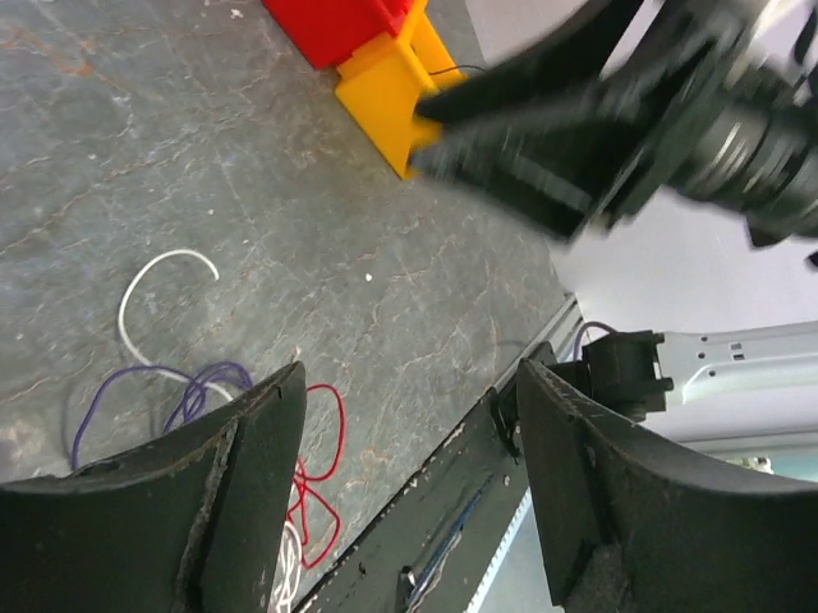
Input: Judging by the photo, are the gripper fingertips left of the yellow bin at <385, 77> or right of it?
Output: right
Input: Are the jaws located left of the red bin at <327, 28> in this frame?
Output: no
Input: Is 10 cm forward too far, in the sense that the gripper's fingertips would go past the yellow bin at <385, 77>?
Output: no
